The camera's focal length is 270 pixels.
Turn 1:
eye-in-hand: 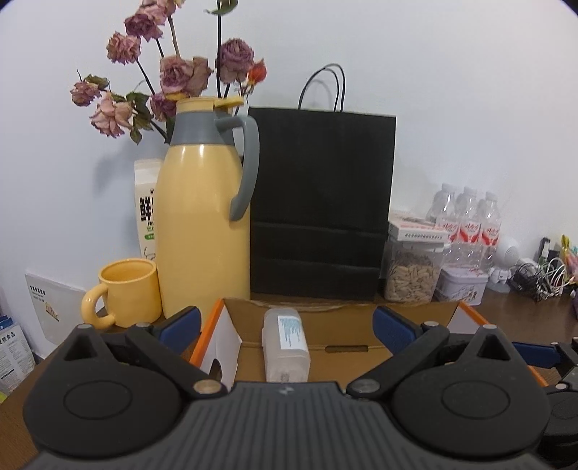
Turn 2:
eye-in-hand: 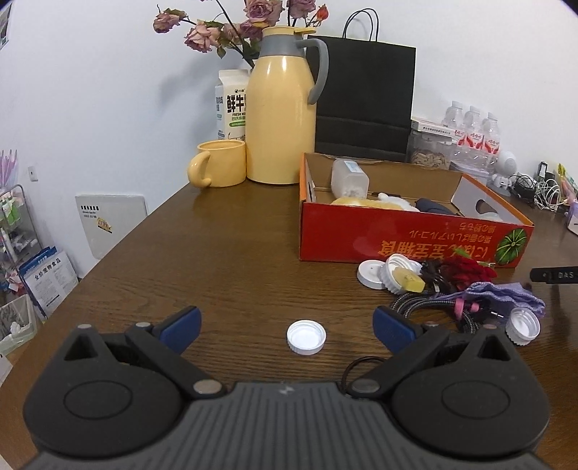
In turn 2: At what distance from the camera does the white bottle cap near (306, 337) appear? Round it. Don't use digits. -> eight inches
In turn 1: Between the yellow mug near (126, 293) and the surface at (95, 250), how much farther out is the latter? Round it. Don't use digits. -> twelve inches
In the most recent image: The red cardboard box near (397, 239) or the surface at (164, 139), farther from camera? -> the surface at (164, 139)
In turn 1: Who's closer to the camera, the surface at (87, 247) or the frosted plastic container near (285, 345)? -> the frosted plastic container near (285, 345)
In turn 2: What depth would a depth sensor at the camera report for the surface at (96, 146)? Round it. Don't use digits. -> thirty-one inches
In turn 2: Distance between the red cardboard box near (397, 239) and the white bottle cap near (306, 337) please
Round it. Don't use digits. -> six inches
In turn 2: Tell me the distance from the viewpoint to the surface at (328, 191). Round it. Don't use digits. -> nineteen inches
